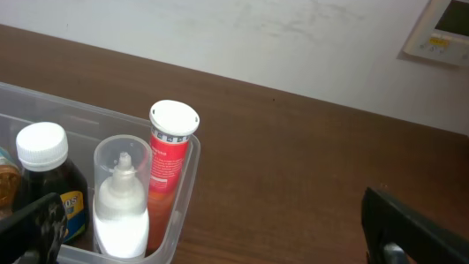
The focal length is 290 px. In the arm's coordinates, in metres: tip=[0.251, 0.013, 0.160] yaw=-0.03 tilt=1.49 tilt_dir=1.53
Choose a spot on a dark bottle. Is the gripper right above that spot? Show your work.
Dark bottle: pixel (46, 178)
Where the gripper would land: below the picture
Offset right in the picture: about -0.093 m
Offset up in the picture: about 0.080 m
Picture right, in the arm's axes = (cos(yaw), sin(yaw)) = (cos(-0.03), sin(-0.03)) = (1.000, -0.030)
Picture up, in the arm's axes = (-sin(yaw), cos(yaw)) = (0.030, 1.000)
Move = offset right * picture right + offset up * picture up = -0.093 * (1.000, -0.030) + 0.080 * (0.030, 1.000) = (-0.091, 0.083) m
Target = tip + move = (0.251, 0.013) + (-0.091, 0.083) = (0.160, 0.096) m
Distance to move = sqrt((-0.091)^2 + 0.083^2) = 0.123 m
Lined up (within 0.02 m)? 0.123 >= 0.02, so no
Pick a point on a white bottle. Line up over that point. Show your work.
White bottle: pixel (122, 202)
Where the gripper would land: below the picture
Offset right in the picture: about -0.035 m
Offset up in the picture: about 0.050 m
Picture right, in the arm's axes = (cos(yaw), sin(yaw)) = (cos(-0.03), sin(-0.03)) = (1.000, -0.030)
Picture up, in the arm's axes = (-sin(yaw), cos(yaw)) = (0.030, 1.000)
Move = offset right * picture right + offset up * picture up = -0.035 * (1.000, -0.030) + 0.050 * (0.030, 1.000) = (-0.034, 0.051) m
Target = tip + move = (0.251, 0.013) + (-0.034, 0.051) = (0.217, 0.064) m
Distance to move = sqrt((-0.034)^2 + 0.051^2) = 0.061 m
Lined up already (within 0.02 m)? 0.061 >= 0.02, so no
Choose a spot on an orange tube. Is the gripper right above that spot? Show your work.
Orange tube: pixel (170, 157)
Where the gripper would land: below the picture
Offset right in the picture: about -0.012 m
Offset up in the picture: about 0.092 m
Picture right, in the arm's axes = (cos(yaw), sin(yaw)) = (cos(-0.03), sin(-0.03)) = (1.000, -0.030)
Picture up, in the arm's axes = (-sin(yaw), cos(yaw)) = (0.030, 1.000)
Move = offset right * picture right + offset up * picture up = -0.012 * (1.000, -0.030) + 0.092 * (0.030, 1.000) = (-0.009, 0.092) m
Target = tip + move = (0.251, 0.013) + (-0.009, 0.092) = (0.242, 0.105) m
Distance to move = sqrt((-0.009)^2 + 0.092^2) = 0.092 m
Lined up (within 0.02 m)? 0.092 >= 0.02, so no
